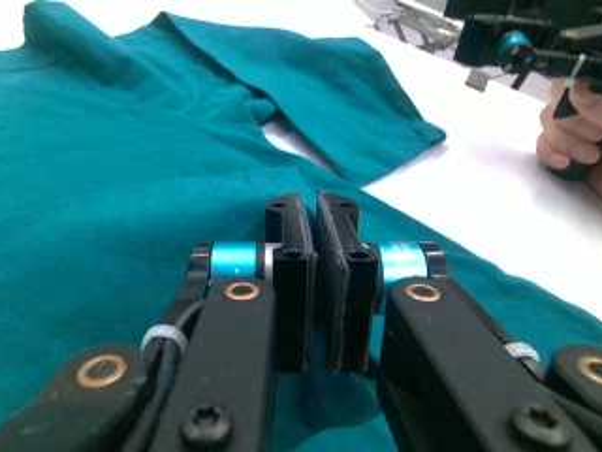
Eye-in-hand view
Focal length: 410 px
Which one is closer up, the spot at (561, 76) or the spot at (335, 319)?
the spot at (335, 319)
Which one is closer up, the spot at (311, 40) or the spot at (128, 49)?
the spot at (128, 49)
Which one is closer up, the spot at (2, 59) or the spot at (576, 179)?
the spot at (2, 59)
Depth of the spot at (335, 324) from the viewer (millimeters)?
It's 89 millimetres away.
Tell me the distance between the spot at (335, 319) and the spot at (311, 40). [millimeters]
That's roughly 261 millimetres.
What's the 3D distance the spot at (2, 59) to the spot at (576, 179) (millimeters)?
I get 381 millimetres.
